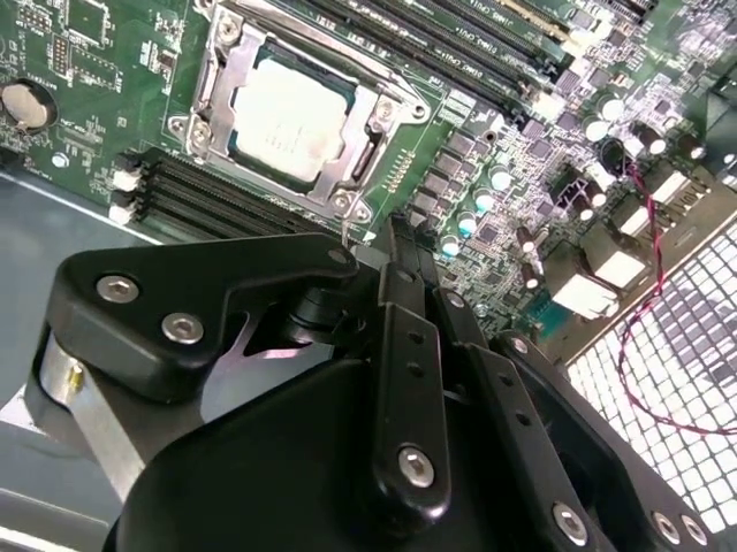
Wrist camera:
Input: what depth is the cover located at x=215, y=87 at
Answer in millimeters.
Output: Roughly 190 mm.
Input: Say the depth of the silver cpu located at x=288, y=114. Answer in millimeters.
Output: Roughly 191 mm.
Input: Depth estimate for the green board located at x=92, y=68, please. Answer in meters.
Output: About 0.197 m.
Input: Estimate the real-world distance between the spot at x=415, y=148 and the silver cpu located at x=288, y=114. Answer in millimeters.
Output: Around 56 mm, point to point.
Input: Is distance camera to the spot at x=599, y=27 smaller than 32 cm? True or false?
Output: True.
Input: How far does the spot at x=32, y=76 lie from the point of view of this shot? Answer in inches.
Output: The spot at x=32, y=76 sits about 8.0 in away.
